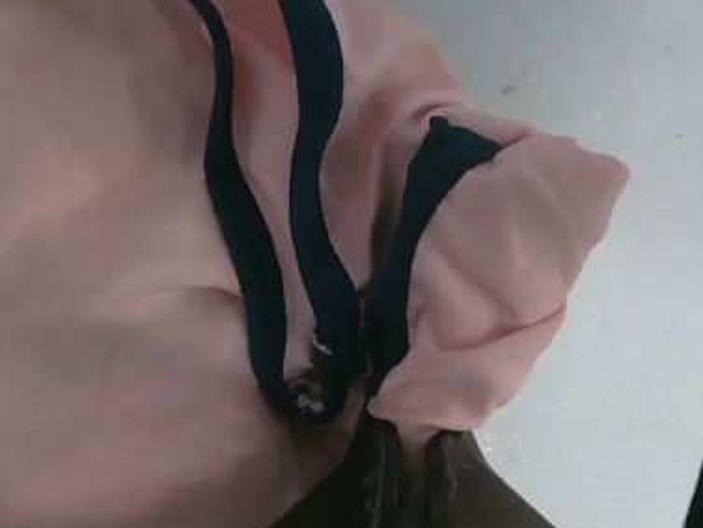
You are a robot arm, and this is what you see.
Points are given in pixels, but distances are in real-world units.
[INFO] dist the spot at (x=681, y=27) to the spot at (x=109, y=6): 158 mm
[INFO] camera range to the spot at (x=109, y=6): 119 mm
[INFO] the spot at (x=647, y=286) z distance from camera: 206 mm
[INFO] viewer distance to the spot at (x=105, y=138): 121 mm
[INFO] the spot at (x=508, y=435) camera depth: 178 mm
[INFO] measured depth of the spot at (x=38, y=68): 115 mm
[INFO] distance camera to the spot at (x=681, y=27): 204 mm
